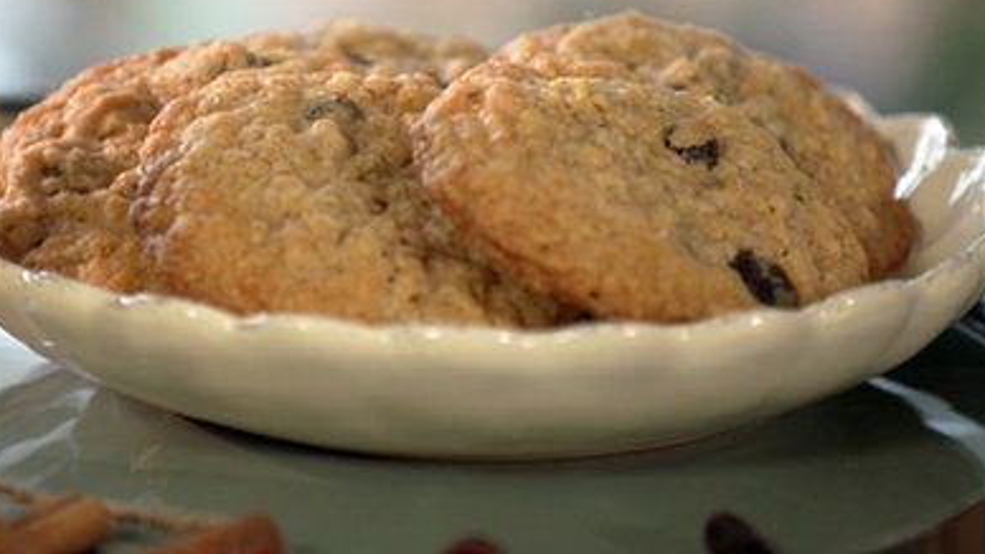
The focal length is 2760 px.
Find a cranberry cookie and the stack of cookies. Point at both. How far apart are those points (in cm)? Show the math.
Cranberry cookie: pixel (633, 196), depth ≈ 45.3 cm
Stack of cookies: pixel (450, 181), depth ≈ 44.2 cm
Difference across the image ≈ 3.0 cm
Depth difference = 45.3 - 44.2 = 1.1 cm
Distance = √(difference across the image² + depth difference²) = √(3.0² + 1.1²) = 3.2 cm
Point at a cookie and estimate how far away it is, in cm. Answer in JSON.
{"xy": [110, 128], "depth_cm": 49.8}
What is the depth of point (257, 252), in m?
0.444
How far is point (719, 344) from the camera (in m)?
0.425
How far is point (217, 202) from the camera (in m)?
0.451
